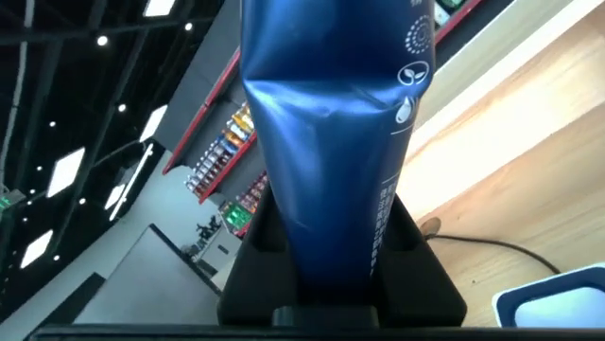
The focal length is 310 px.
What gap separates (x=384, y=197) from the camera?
6.3 cm

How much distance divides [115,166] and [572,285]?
5472 millimetres

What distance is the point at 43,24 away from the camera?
107.04 inches

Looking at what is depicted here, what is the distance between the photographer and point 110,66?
11.939ft

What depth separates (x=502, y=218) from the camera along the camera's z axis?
1.396ft

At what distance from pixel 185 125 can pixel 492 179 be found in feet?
7.457

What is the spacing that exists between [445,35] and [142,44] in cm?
370.2

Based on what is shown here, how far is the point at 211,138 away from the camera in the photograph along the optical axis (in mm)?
2344

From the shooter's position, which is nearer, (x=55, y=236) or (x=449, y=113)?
(x=449, y=113)

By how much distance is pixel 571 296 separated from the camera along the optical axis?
234 millimetres

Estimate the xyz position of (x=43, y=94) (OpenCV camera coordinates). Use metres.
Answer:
(-2.572, -0.746, 3.027)

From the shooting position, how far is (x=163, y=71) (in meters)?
4.530

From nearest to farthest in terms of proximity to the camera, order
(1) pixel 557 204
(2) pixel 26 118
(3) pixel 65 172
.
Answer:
(1) pixel 557 204 → (2) pixel 26 118 → (3) pixel 65 172

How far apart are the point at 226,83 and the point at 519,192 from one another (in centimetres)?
197.3

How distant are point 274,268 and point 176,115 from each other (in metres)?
2.522

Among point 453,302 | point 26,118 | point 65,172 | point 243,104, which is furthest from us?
point 65,172

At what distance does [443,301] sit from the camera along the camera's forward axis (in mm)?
69

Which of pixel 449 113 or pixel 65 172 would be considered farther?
pixel 65 172

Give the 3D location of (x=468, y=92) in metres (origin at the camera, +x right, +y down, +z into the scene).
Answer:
(0.193, -0.090, 0.357)

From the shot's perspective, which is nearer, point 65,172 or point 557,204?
point 557,204

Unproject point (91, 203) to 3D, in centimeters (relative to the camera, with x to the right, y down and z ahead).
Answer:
(-327.9, 52.1, 474.7)

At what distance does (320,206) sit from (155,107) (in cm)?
540.0

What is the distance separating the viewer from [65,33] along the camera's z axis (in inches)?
113.93
